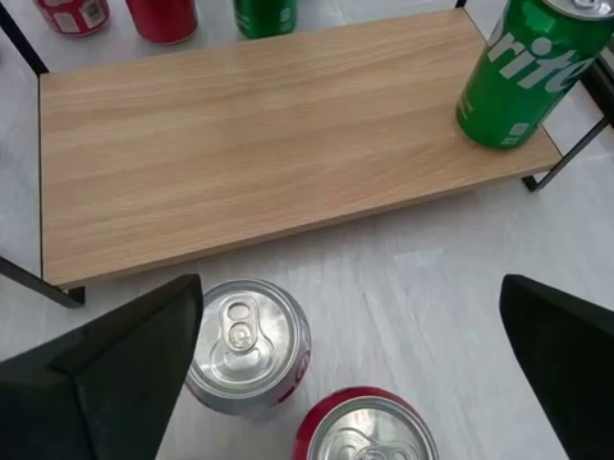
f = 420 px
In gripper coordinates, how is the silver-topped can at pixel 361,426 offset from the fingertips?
right: 0.4 inches; down: 3.4 inches; forward: 1.6 inches
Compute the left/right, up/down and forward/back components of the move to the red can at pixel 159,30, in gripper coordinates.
left: 6.5 inches; up: 3.8 inches; forward: 14.2 inches
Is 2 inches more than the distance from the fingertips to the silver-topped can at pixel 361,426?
no
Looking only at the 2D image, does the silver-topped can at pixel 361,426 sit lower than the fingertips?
yes
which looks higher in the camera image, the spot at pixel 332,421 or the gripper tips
the gripper tips
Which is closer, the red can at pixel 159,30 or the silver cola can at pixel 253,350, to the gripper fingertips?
the silver cola can
